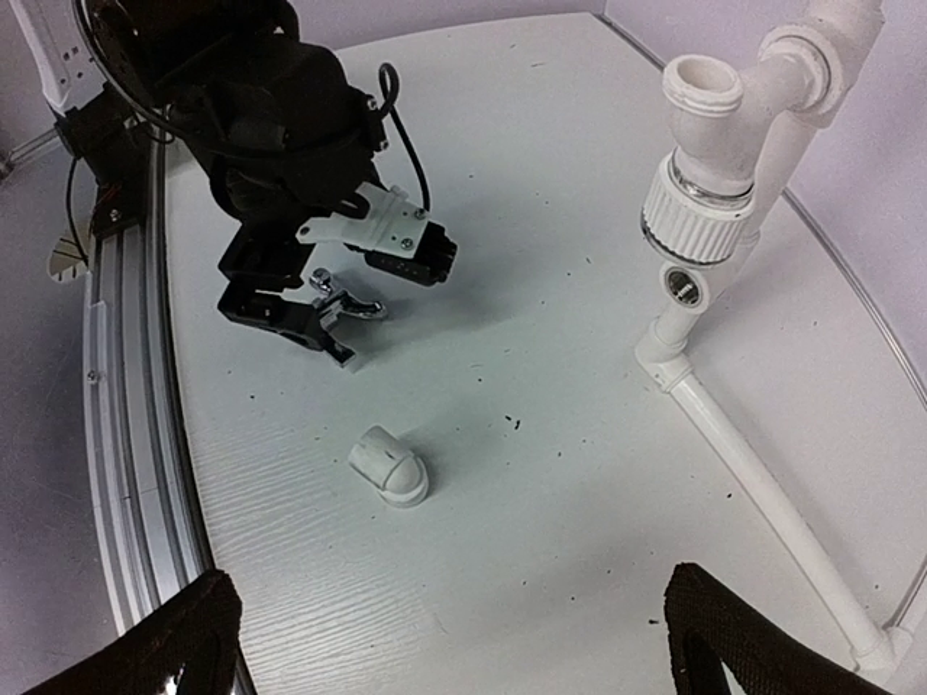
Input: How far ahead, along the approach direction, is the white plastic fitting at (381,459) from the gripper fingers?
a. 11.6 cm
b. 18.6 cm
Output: b.
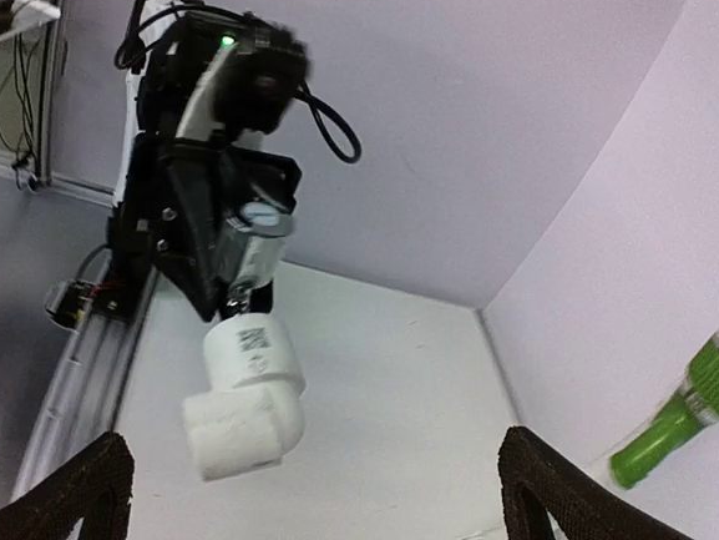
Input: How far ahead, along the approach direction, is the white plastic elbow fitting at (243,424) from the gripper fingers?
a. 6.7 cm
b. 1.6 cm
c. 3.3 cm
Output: c.
